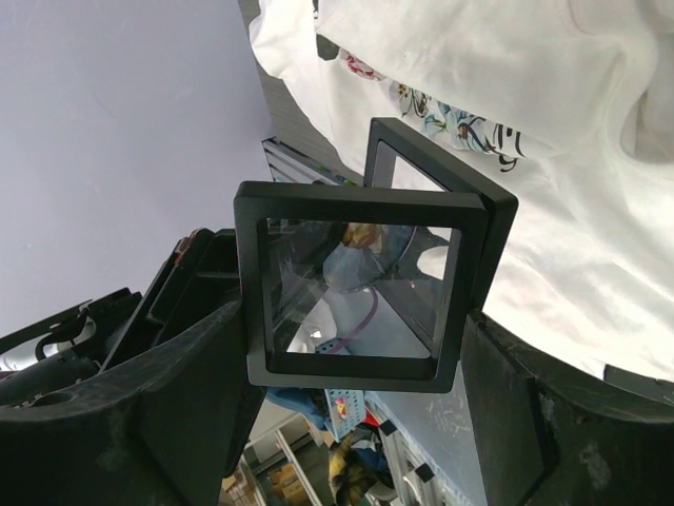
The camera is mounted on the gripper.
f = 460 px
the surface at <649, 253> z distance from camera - 23.9 centimetres
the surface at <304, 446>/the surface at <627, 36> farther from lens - the surface at <304, 446>
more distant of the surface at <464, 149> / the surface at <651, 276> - the surface at <464, 149>
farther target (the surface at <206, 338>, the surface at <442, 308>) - the surface at <442, 308>
